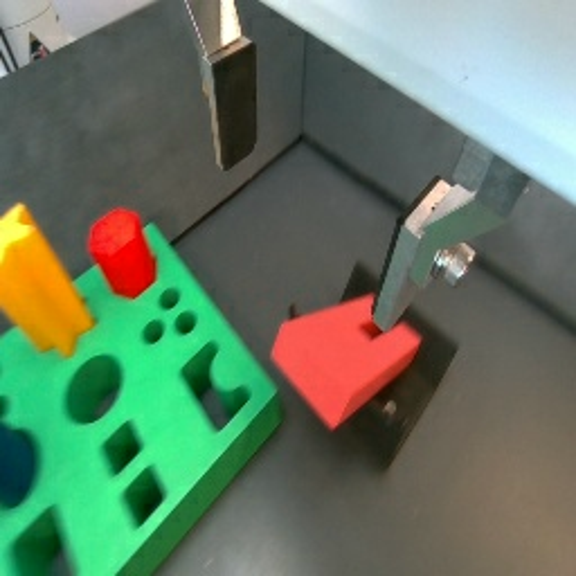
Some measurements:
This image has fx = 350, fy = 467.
Question: how far between the spot at (x=442, y=430) and the spot at (x=219, y=446)
(a) 205 millimetres
(b) 347 millimetres
Answer: (a)

Question: From where this photo was taken, how far away is the spot at (x=388, y=435)?
(a) 281 millimetres
(b) 148 millimetres
Answer: (a)

Question: The spot at (x=259, y=275) — depth?
(a) 433 millimetres
(b) 903 millimetres
Answer: (a)

Question: The spot at (x=313, y=372) — depth?
(a) 375 millimetres
(b) 102 millimetres
(c) 243 millimetres
(d) 158 millimetres
Answer: (c)

Question: The spot at (x=311, y=111) is it farther from camera than the spot at (x=442, y=430)?
(a) Yes
(b) No
Answer: (a)

Question: Report the depth value at the spot at (x=253, y=237).
(a) 1885 millimetres
(b) 231 millimetres
(c) 936 millimetres
(d) 465 millimetres
Answer: (d)

Question: Quick sanity check: the spot at (x=219, y=446) more than 200 millimetres out from the camera?
(a) No
(b) Yes
Answer: (b)

